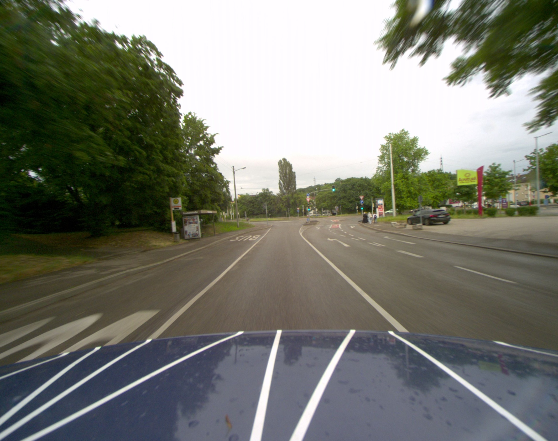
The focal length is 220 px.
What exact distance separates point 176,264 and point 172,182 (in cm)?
932

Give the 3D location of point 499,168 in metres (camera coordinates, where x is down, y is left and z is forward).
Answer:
(-6.10, -26.19, 25.67)

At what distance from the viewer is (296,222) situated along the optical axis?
45.4 metres

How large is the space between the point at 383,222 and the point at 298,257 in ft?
71.8

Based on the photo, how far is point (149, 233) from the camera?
679 inches

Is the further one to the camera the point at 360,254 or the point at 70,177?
the point at 70,177

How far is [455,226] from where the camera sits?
1633cm

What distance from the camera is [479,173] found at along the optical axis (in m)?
22.9

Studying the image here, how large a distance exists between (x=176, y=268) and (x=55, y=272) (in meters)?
3.99

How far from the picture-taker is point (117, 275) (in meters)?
7.03

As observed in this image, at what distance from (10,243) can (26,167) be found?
14.2 ft

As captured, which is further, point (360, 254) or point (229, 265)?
point (360, 254)

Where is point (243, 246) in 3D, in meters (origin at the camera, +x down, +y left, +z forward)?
(1.72, 2.32, 14.37)

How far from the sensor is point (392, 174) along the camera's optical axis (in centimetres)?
3992

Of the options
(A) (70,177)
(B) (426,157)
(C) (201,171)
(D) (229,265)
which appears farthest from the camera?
(B) (426,157)

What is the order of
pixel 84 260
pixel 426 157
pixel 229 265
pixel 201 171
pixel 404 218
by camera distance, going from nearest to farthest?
pixel 229 265 → pixel 84 260 → pixel 201 171 → pixel 404 218 → pixel 426 157

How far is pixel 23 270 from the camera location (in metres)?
7.33

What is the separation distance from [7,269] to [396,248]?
1456cm

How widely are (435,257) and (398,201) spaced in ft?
124

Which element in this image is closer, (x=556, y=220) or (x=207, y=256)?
(x=207, y=256)

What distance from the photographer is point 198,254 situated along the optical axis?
11.5 meters

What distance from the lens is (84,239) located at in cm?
1489

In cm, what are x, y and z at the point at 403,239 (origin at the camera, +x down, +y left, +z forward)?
(114, -739, 1291)
